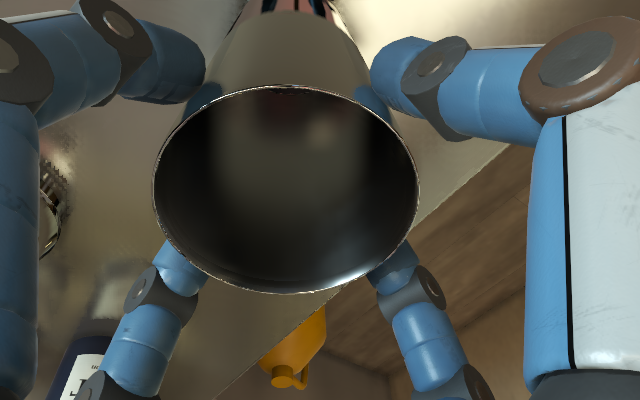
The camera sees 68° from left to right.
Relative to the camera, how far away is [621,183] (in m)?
0.064

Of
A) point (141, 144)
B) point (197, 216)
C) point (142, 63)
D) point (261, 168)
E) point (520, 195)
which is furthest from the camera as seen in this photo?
point (520, 195)

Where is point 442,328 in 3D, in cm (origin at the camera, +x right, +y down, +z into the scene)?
(4.4, 4.6, 16.8)

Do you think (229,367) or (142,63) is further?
(229,367)

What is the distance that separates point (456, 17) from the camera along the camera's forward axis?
255 mm

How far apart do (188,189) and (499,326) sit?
6.160 ft

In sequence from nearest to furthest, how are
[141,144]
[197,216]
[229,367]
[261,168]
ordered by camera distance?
[197,216] → [261,168] → [141,144] → [229,367]

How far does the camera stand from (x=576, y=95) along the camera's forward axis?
0.078m

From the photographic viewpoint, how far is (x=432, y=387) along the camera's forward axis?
0.523 feet

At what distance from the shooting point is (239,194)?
20.4 cm

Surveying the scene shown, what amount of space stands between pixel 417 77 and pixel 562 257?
0.231ft

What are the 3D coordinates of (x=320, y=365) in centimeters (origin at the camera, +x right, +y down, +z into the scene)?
(0.2, 68.8, 196.5)

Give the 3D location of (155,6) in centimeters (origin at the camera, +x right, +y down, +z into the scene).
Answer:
(-8.5, -10.0, 24.5)

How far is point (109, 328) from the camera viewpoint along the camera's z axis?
411 mm

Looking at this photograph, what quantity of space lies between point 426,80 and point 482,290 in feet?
6.077

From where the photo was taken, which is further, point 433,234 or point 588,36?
point 433,234

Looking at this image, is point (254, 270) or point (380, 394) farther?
point (380, 394)

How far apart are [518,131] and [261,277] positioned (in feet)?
0.369

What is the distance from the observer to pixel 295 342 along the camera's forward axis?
151.8 centimetres

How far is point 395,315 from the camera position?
17.9 cm

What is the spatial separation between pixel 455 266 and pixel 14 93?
1766mm

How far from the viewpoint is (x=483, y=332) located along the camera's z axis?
6.153 feet

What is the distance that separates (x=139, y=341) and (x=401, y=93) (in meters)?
0.117
